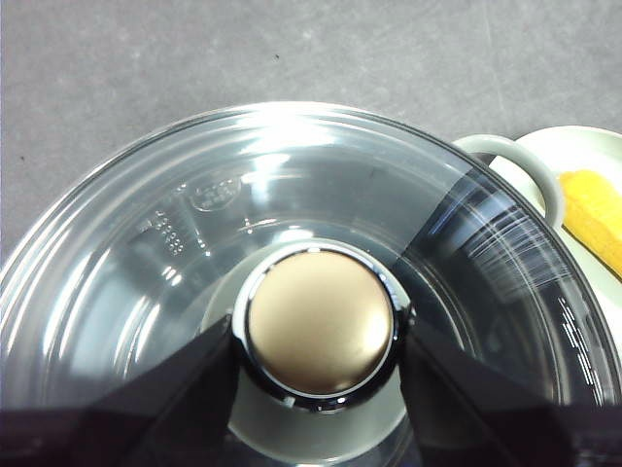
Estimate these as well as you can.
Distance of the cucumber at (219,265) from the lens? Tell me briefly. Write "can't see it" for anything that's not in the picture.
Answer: can't see it
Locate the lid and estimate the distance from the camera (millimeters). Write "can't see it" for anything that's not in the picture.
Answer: (195,244), 224 millimeters
